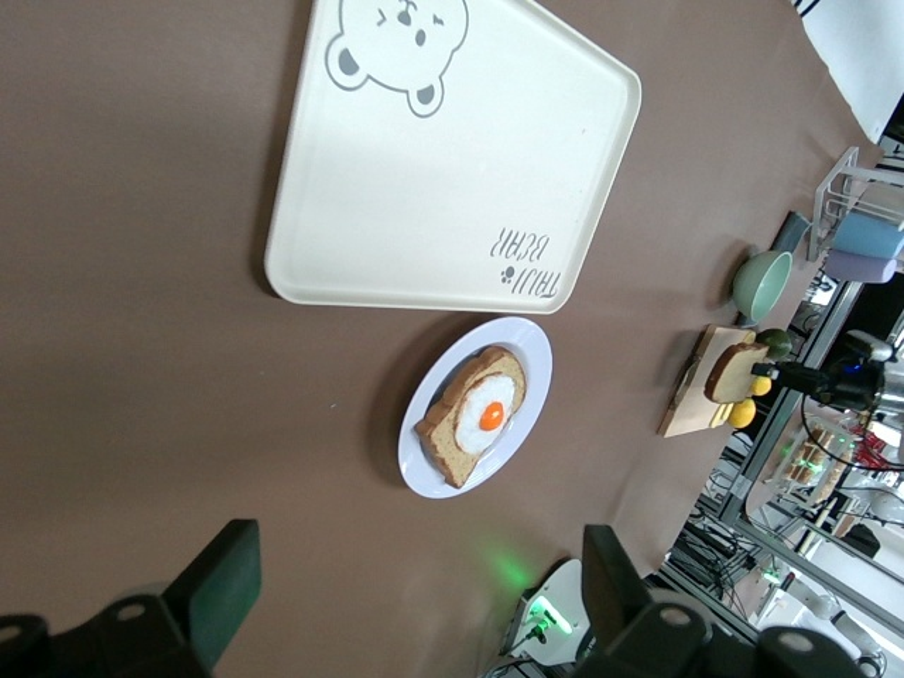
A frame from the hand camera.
closer one? the slice at (449, 423) / the cream bear tray at (459, 133)
the cream bear tray
How much distance separates the camera from the plate at (519, 335) (inches)?
around 23.1 inches
how long the slice at (449, 423) is (inches)?
around 5.4 inches
Depth estimate for the fried egg at (485, 413), please. Report lengths in inches.
around 22.1 inches
